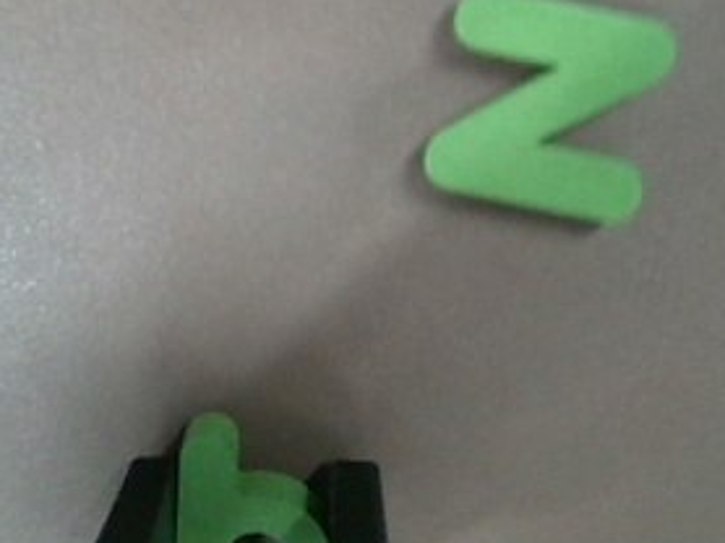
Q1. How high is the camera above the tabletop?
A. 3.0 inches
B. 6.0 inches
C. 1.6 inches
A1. B.

